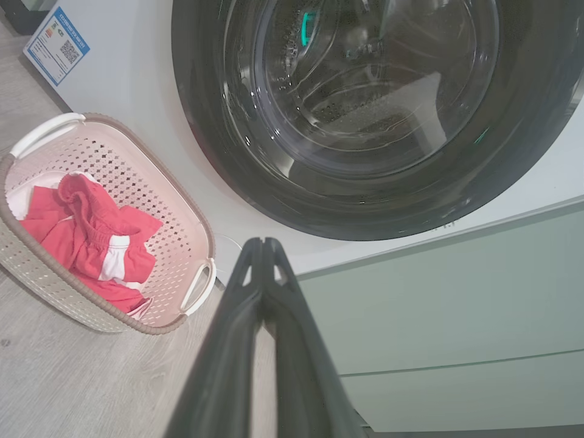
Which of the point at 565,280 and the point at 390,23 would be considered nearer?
the point at 390,23

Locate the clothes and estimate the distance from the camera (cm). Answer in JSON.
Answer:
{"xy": [90, 243], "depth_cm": 39.7}

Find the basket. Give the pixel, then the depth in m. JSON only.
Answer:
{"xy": [3, 176], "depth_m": 0.286}

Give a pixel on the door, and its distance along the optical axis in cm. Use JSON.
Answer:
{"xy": [387, 115], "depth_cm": 45.9}

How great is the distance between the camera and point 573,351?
0.673 meters

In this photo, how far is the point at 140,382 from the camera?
490 millimetres

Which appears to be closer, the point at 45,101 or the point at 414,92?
the point at 414,92

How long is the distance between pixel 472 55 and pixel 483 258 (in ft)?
1.165

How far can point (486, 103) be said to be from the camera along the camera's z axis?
0.390 metres

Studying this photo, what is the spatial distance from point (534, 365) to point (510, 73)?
0.724m

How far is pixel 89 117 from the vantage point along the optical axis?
40.5cm

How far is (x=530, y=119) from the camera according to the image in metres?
0.377

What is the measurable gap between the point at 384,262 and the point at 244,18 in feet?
1.576

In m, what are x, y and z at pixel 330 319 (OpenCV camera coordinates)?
(0.097, 0.251, 0.746)

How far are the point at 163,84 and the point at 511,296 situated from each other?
75.1cm

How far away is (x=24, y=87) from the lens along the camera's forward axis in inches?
19.05

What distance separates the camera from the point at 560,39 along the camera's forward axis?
1.067ft

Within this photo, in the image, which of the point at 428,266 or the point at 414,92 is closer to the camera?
the point at 414,92

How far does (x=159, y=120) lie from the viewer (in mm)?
492

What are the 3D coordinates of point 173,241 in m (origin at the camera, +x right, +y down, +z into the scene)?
(-0.230, 0.043, 0.564)
